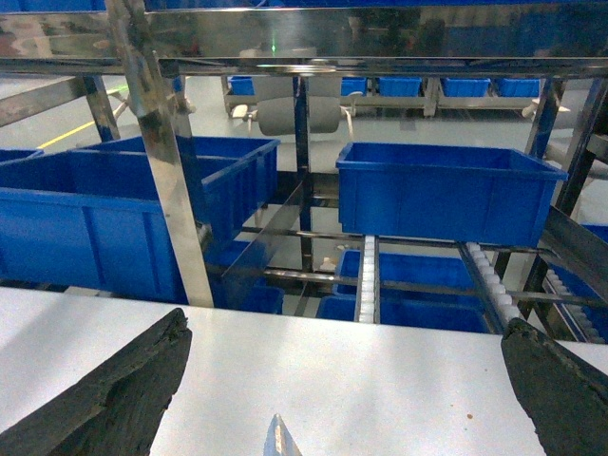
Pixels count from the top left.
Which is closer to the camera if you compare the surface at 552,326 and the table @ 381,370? table @ 381,370
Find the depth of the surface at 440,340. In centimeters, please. 46.6
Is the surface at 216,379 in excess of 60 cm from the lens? No.
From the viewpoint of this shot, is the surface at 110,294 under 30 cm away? No.
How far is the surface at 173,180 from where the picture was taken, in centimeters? 40.5
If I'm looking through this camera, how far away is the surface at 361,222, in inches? 35.0
